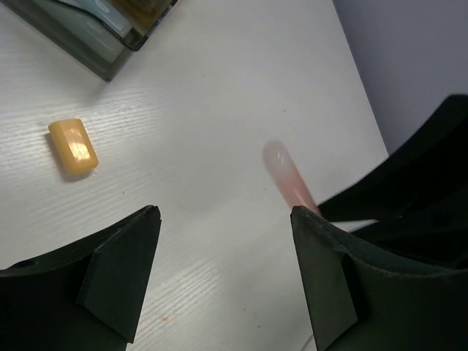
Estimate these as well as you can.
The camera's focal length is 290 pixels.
fingertip advance needed to reach the pink-orange marker located at [281, 168]: 17.5cm
the pink-orange marker located at [281, 168] sideways correction: 6.9cm right
